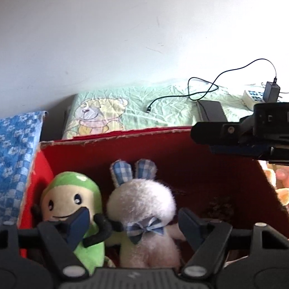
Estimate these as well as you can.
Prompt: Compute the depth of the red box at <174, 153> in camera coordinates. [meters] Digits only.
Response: 0.31

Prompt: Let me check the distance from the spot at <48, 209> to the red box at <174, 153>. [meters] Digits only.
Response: 0.19

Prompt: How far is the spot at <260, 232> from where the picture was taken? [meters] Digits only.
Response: 0.08

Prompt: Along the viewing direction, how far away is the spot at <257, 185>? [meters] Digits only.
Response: 0.24

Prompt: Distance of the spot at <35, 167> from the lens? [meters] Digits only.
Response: 0.23

